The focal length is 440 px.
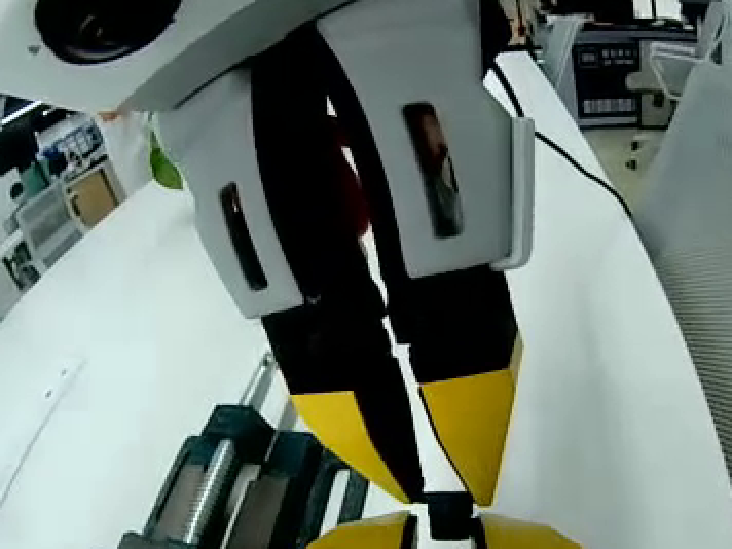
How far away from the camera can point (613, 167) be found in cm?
183.7

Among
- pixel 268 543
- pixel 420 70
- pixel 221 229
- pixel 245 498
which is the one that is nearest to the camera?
pixel 420 70

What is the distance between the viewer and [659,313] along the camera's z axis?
234 millimetres

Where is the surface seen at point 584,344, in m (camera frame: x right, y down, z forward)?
(0.131, 0.040, 0.235)

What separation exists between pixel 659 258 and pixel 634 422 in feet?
0.551

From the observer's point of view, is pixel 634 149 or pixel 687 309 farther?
pixel 634 149

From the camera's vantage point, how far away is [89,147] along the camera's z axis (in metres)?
4.723

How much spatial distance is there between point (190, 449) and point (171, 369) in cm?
11.6

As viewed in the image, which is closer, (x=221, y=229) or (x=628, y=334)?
(x=221, y=229)

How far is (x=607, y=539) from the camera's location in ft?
0.453

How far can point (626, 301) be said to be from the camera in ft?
0.831

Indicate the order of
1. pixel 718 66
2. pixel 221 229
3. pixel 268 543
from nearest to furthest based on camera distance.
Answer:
pixel 221 229 < pixel 268 543 < pixel 718 66

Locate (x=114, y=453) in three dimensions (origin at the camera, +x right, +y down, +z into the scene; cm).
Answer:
(-20.6, 13.1, 28.2)

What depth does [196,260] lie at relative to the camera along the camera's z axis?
21.10 inches

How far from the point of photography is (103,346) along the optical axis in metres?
0.435

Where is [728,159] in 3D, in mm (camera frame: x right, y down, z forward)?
(241, -90, 214)

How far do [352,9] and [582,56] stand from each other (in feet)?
8.733

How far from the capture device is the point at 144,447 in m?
0.277

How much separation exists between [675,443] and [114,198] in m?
5.062

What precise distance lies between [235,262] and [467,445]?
7.2cm

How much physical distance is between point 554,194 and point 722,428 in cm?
28.6

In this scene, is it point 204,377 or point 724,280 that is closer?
point 724,280

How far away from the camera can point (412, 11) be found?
7.0 cm
